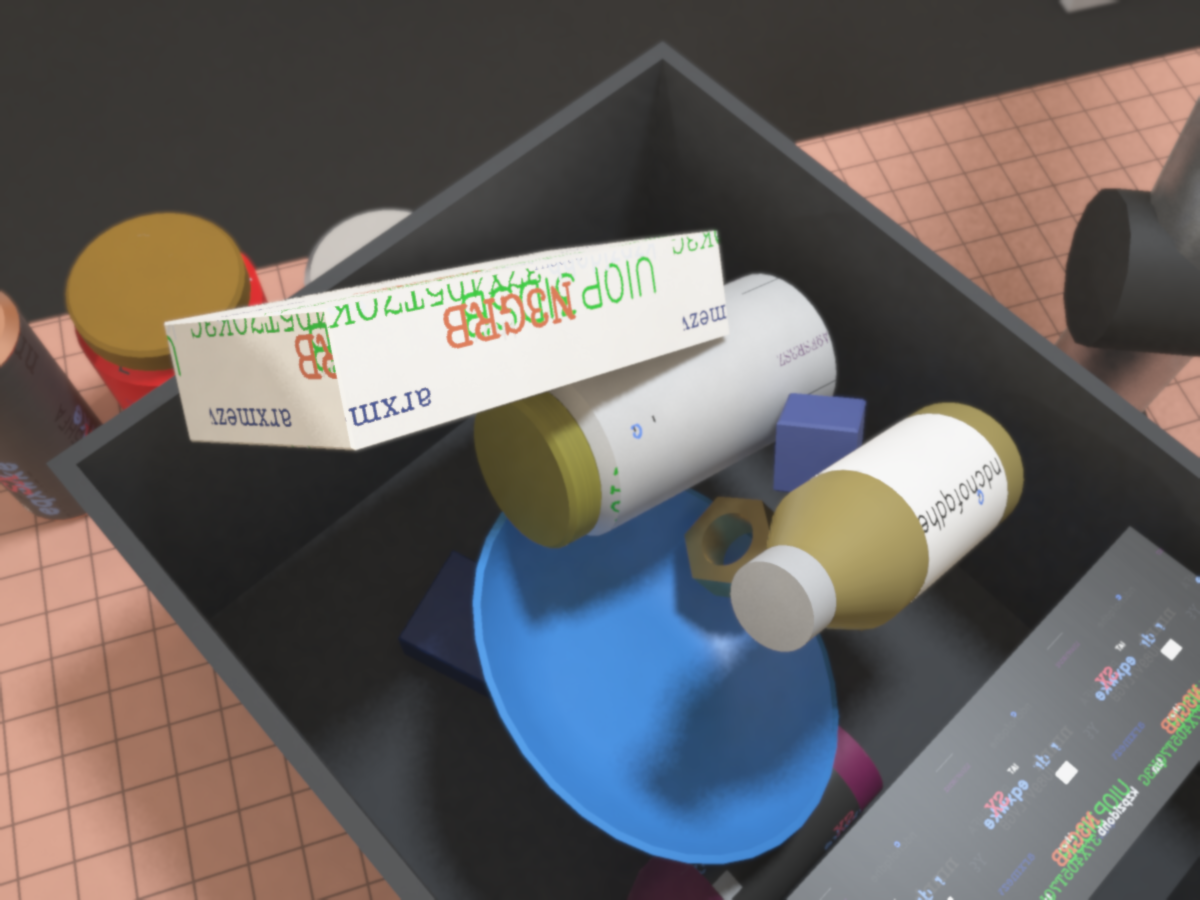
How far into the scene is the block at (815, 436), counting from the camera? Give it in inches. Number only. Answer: 17.0
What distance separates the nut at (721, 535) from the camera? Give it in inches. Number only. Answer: 20.0
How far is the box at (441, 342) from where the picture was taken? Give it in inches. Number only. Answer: 13.4
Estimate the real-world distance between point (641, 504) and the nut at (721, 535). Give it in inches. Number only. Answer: 3.4
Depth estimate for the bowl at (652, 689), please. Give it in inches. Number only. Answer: 19.1
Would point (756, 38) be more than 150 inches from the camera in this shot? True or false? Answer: False
